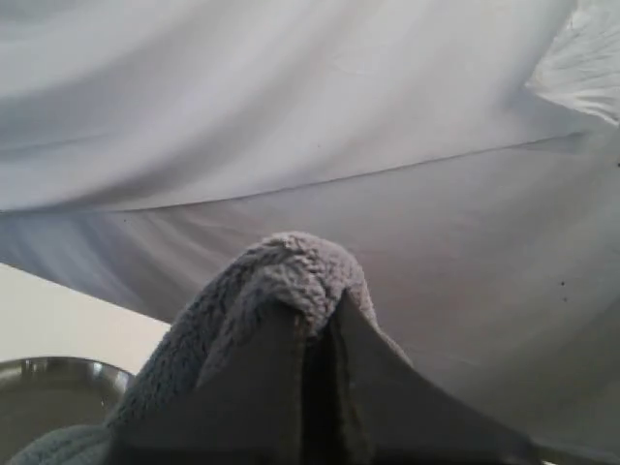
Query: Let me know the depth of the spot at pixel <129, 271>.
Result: 120.4 centimeters.
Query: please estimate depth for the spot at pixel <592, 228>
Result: 86.8 centimeters.
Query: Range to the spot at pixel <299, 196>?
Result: 99.0 centimeters.
